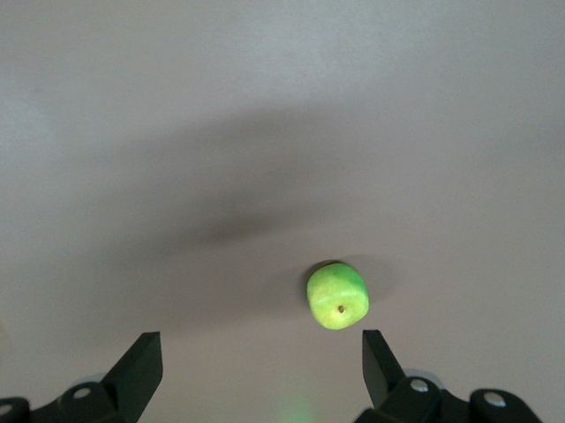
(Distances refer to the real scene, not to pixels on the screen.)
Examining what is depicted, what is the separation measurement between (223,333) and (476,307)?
1.239 ft

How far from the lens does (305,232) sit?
0.458 meters

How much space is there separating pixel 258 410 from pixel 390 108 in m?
0.517

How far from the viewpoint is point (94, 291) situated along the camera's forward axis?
1.610ft

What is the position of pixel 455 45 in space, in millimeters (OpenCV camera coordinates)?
(190, -187, 377)

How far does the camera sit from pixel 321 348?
526 millimetres

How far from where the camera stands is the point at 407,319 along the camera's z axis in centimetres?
50.7

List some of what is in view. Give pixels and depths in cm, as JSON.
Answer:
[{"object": "apple", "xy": [337, 295], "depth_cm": 41.8}]

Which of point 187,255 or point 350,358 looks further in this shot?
point 350,358

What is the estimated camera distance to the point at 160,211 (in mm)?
447

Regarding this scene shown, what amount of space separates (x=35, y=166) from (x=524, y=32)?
0.596 meters

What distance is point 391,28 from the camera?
37.1 centimetres

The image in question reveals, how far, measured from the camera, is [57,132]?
0.411 meters

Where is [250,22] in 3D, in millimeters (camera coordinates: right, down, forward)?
(-37, -208, 370)

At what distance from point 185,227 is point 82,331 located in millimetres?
247

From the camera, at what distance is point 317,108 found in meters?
0.402

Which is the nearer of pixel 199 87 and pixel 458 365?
pixel 199 87
